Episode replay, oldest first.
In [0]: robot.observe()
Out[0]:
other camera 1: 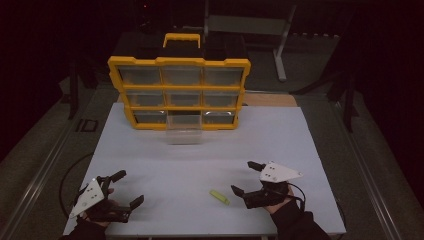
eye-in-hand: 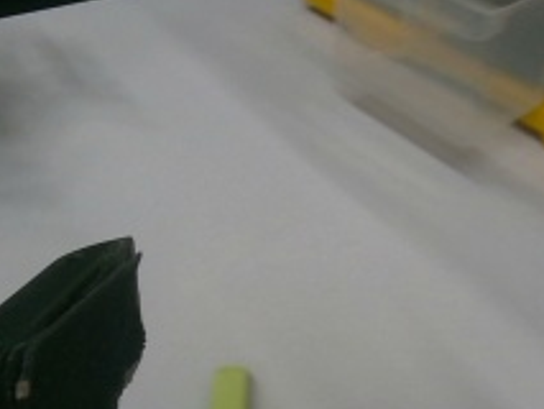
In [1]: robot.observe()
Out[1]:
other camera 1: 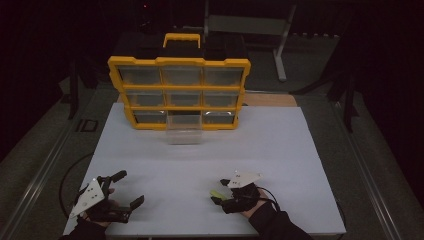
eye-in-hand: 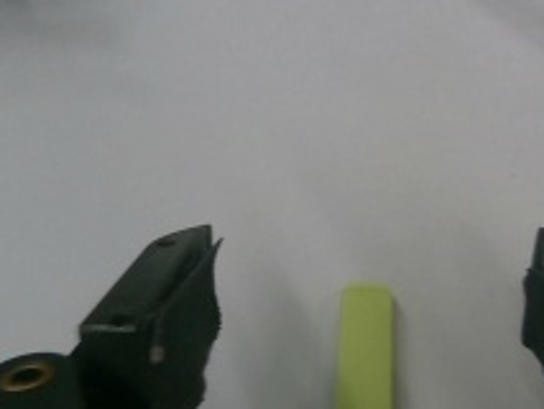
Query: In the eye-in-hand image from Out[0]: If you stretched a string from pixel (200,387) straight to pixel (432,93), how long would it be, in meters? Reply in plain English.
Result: Somewhere around 0.195 m.
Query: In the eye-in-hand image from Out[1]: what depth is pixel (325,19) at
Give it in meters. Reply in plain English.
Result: Around 0.227 m.
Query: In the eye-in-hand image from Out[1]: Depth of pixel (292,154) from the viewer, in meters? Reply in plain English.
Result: Its depth is about 0.185 m.
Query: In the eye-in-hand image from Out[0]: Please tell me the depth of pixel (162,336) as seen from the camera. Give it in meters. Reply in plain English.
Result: Estimated at 0.244 m.
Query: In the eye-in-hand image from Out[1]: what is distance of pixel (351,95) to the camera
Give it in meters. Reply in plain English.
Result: I'd estimate 0.199 m.
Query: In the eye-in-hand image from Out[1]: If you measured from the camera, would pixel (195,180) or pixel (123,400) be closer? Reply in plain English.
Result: Pixel (123,400), I think.
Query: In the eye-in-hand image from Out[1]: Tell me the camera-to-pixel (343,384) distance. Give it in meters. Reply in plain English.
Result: Somewhere near 0.126 m.
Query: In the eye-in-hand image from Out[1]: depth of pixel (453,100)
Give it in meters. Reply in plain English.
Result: 0.192 m.
